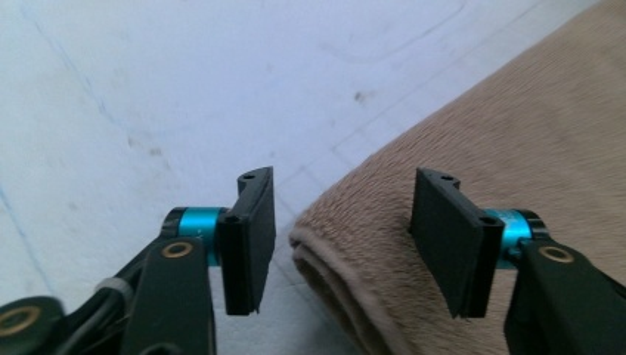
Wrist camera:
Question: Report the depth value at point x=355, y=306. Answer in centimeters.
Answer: 9.1

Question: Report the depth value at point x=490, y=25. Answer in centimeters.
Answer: 24.3

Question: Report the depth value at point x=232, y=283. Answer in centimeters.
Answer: 7.5

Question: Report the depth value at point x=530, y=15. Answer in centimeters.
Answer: 25.7

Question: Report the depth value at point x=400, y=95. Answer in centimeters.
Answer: 19.2

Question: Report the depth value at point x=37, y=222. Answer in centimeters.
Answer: 13.2

